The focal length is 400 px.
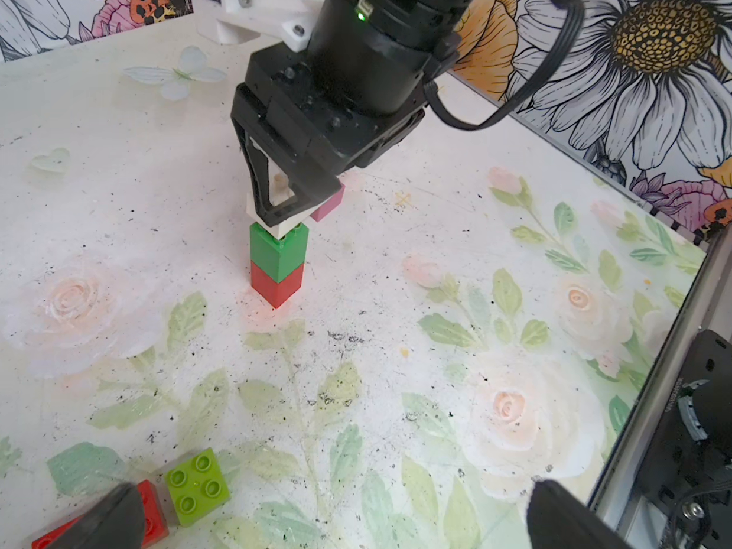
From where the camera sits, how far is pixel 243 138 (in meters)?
0.221

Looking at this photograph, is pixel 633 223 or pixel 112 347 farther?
pixel 633 223

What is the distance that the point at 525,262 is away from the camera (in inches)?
16.81

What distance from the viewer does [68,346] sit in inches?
11.10

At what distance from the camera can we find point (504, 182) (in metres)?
0.496

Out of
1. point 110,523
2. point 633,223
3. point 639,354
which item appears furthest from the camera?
point 633,223

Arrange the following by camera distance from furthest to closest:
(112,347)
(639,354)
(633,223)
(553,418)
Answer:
(633,223)
(639,354)
(553,418)
(112,347)

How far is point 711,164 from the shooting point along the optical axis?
1.757 ft

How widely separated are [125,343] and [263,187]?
16.3cm

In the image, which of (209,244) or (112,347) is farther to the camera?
(209,244)

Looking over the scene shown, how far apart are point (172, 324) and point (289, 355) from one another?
3.78 inches

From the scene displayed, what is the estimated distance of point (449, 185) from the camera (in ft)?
1.547

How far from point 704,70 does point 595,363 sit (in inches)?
14.72

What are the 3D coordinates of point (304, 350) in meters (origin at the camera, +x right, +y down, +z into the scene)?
(-0.051, 0.058, 0.321)

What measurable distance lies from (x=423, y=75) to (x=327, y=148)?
0.188 ft

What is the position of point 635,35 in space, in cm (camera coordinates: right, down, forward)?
(33.4, -27.9, 52.4)

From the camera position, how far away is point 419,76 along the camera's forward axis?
19.3 centimetres

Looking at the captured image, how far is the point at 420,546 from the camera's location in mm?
264

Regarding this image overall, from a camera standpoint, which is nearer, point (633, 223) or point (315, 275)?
point (315, 275)

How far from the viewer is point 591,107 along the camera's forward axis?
59.2 centimetres

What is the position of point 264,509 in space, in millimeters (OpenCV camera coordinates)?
(-67, 144, 255)

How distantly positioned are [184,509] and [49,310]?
0.604 ft
